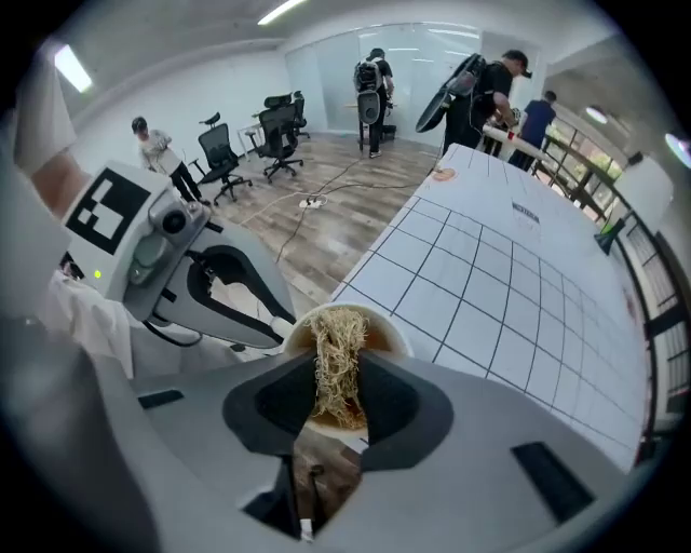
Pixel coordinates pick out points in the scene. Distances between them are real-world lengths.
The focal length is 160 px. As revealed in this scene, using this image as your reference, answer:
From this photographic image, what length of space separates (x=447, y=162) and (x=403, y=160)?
7.826 feet

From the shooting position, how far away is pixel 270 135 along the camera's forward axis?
1.699 m

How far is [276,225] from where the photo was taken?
5.395 feet

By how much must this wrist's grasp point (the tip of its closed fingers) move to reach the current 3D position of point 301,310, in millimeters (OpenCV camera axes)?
(-265, 214, 994)

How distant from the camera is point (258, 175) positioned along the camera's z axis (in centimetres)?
255.3

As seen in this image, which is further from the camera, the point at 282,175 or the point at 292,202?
the point at 282,175

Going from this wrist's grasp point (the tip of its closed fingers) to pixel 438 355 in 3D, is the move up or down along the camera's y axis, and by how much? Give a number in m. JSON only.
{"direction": "down", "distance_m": 0.044}

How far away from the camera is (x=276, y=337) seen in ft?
0.387

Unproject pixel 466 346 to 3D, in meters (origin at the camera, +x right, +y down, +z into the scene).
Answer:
(0.152, 0.090, 0.159)

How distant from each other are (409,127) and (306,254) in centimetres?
346.2

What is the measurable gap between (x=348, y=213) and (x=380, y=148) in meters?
2.084

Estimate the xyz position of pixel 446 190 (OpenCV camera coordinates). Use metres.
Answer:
(0.253, -0.196, 0.330)

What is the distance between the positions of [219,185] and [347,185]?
275.5 centimetres

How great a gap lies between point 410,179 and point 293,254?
1.749 m

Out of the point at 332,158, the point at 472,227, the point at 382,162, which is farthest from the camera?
the point at 332,158

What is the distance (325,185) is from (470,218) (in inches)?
79.78

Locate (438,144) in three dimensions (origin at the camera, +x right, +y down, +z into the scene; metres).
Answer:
(1.933, -2.526, 2.458)

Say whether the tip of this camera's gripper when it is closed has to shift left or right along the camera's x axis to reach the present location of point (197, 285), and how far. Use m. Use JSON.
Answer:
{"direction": "left", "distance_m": 0.104}

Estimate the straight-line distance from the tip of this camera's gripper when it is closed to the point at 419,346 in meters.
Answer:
0.121

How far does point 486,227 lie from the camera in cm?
25.6

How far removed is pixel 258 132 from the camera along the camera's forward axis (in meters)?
2.767

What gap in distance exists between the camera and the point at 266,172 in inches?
95.70

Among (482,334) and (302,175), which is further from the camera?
(302,175)

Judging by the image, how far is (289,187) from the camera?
207.6cm

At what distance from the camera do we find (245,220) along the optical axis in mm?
1792

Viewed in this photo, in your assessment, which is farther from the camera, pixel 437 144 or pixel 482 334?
pixel 437 144

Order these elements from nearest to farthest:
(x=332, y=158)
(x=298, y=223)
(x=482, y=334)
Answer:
1. (x=482, y=334)
2. (x=298, y=223)
3. (x=332, y=158)
